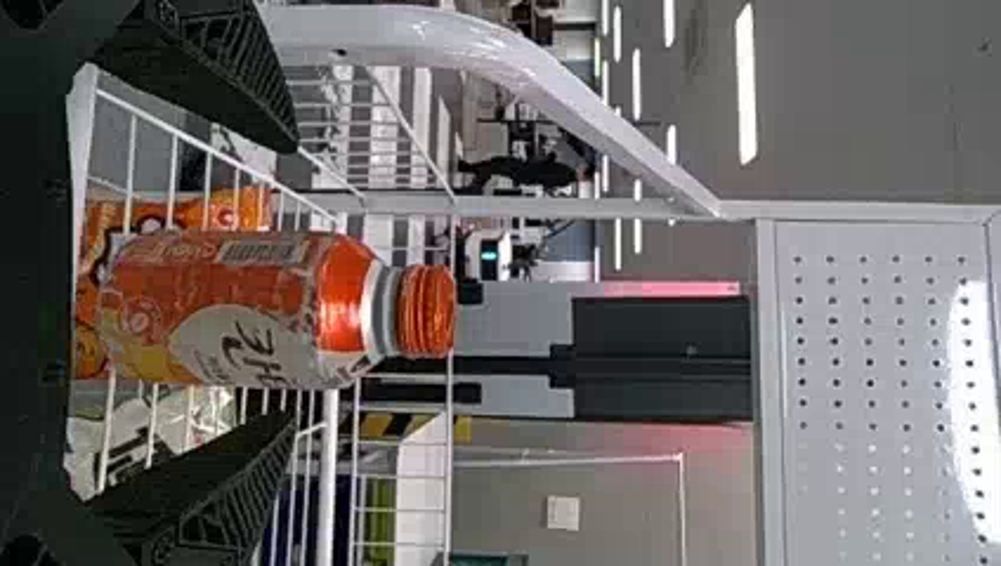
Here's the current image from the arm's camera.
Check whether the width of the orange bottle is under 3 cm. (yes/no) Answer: no
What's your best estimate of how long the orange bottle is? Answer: 13.4 cm
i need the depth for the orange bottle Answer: 18.2 cm
